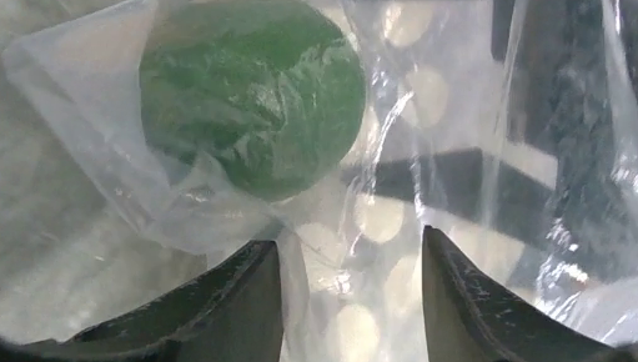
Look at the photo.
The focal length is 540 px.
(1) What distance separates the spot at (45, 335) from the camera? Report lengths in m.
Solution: ~0.181 meters
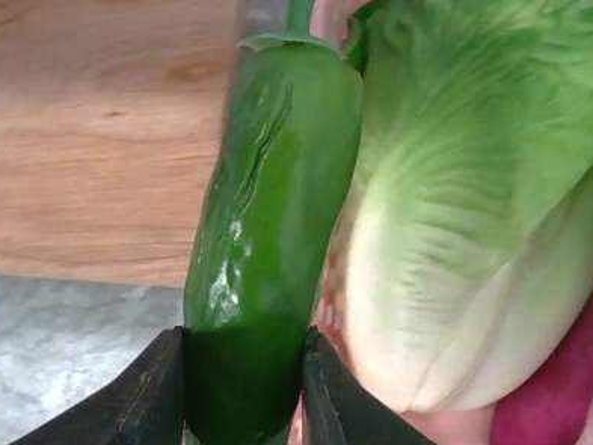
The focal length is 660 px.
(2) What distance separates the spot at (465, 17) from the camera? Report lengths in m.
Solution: ~0.219 meters
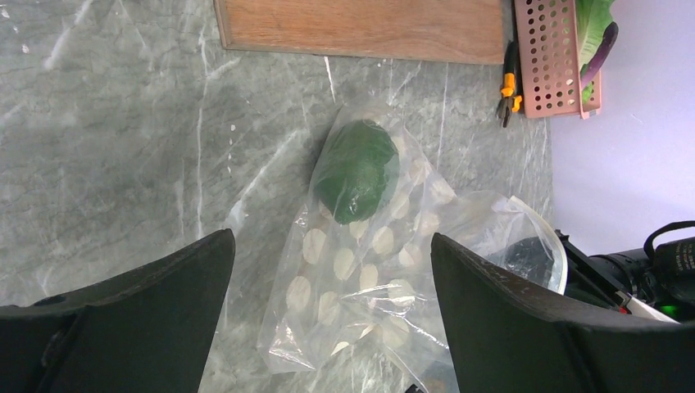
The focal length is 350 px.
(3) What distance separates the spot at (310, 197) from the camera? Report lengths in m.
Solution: ~0.292 meters
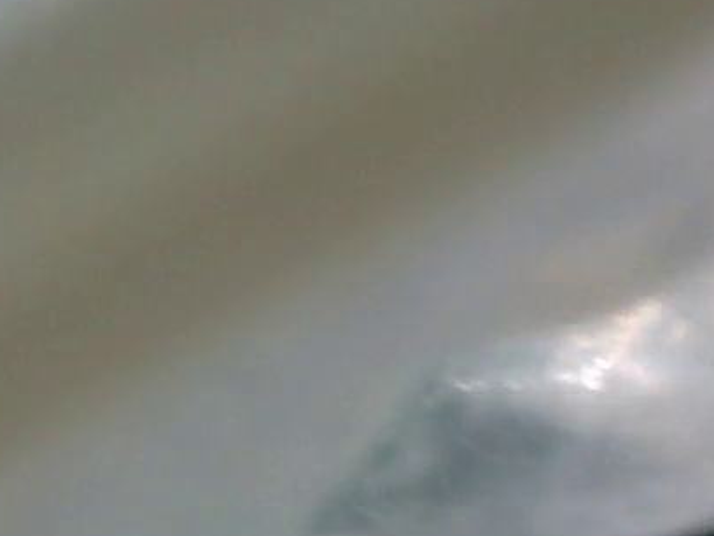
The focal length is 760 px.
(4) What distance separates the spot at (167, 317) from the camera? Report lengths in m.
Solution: ~0.164 meters
